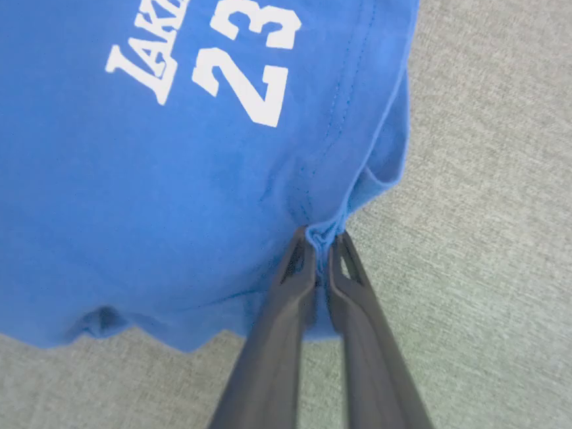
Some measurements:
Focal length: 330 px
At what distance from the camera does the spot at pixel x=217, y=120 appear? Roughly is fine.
about 0.10 m
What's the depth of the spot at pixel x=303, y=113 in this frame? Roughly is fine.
about 0.10 m
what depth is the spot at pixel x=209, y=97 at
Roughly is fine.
about 0.10 m
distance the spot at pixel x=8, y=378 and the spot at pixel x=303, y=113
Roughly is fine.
about 0.13 m
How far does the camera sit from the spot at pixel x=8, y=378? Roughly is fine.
about 0.11 m
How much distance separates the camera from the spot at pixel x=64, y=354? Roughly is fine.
about 0.11 m
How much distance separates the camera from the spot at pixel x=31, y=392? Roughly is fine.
about 0.11 m
